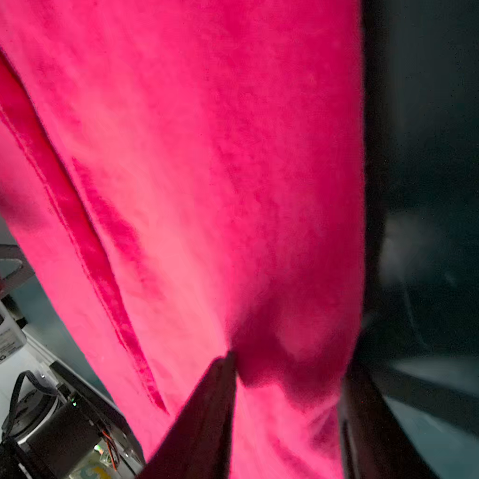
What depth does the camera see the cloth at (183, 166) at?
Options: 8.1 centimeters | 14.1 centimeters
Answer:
8.1 centimeters
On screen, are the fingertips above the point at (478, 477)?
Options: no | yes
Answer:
yes
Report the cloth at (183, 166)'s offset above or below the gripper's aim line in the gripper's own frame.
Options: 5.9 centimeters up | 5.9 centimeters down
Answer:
5.9 centimeters up
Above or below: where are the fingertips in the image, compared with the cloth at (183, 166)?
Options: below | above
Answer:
below
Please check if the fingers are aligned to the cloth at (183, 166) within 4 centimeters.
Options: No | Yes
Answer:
No
